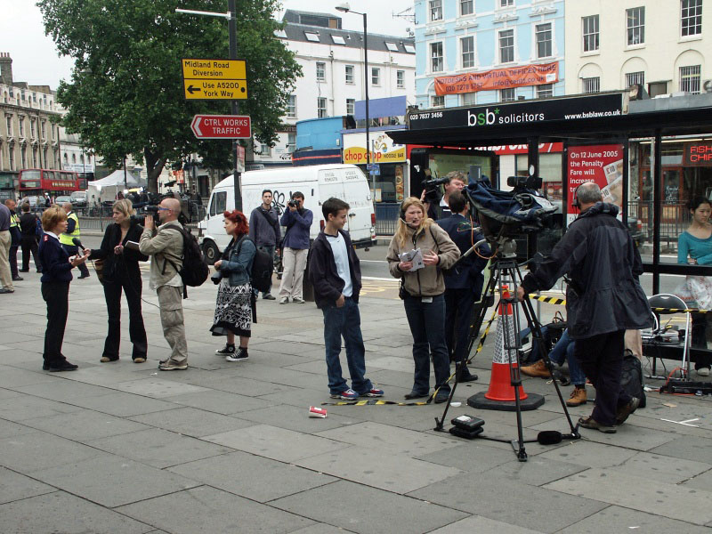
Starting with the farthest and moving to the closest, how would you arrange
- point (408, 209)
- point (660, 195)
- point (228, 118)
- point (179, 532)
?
point (228, 118), point (660, 195), point (408, 209), point (179, 532)

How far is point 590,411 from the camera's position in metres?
6.45

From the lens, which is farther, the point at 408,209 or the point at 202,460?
the point at 408,209

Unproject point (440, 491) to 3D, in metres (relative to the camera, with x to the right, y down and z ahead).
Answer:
(0.51, 1.35, 4.68)

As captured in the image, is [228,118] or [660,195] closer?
[660,195]

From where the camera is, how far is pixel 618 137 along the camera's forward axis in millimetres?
8609

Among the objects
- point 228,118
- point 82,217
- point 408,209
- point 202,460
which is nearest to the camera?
point 202,460

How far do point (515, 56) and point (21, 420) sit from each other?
3659 cm

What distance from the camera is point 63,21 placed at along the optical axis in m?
44.5

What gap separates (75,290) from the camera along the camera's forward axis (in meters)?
16.5

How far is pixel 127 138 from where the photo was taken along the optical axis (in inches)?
1686

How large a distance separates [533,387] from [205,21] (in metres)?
39.9

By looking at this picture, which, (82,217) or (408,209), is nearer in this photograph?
(408,209)

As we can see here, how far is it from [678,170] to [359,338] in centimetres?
386

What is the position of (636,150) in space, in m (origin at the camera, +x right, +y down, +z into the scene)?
(3.09, -1.28, 8.59)

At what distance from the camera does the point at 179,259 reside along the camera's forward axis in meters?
8.55

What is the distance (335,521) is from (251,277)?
5.13 m

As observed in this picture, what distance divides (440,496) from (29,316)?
10.1 metres

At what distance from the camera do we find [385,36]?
75.4 meters

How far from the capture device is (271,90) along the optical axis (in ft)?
149

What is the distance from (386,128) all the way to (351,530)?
4138 centimetres

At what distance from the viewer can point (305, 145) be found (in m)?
51.3

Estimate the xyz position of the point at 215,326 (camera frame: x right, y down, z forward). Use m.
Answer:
(-1.60, 0.67, 8.91)
